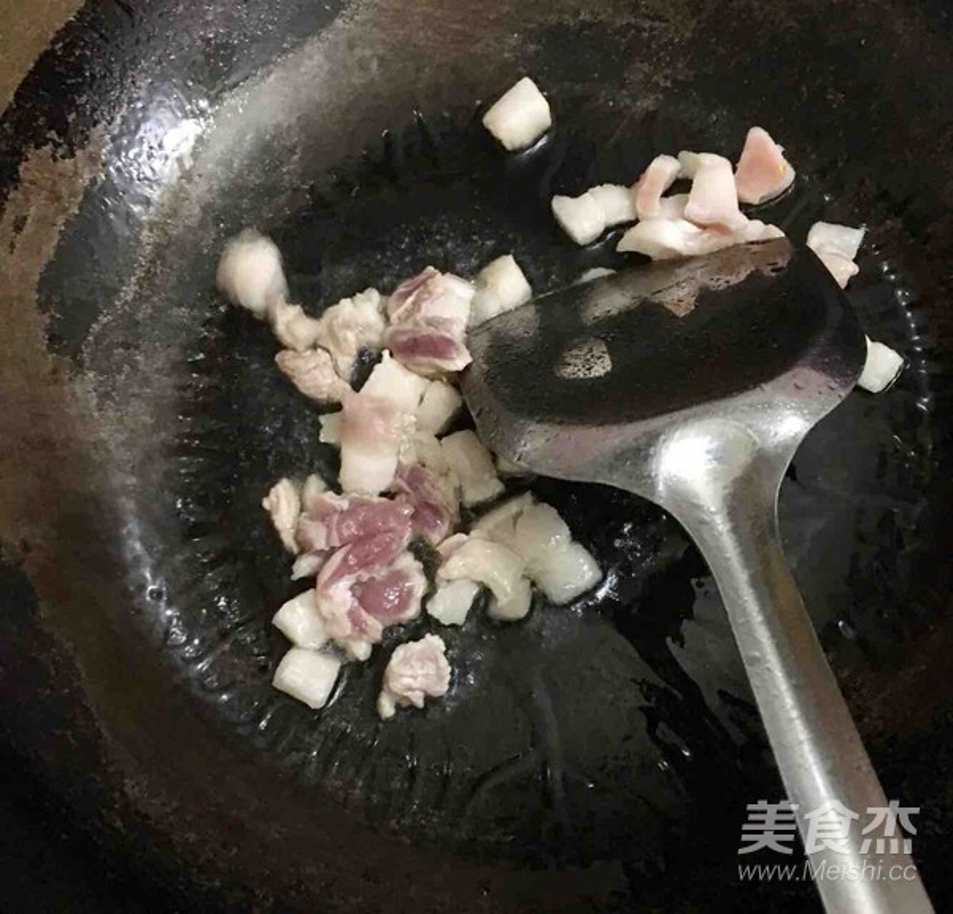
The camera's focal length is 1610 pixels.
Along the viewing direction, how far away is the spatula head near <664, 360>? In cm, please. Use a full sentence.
From the viewpoint of this photo, the spatula head near <664, 360> is 39.2 cm away.
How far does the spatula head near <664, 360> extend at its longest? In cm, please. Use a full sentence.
End to end, the spatula head near <664, 360> spans about 9.7 cm.
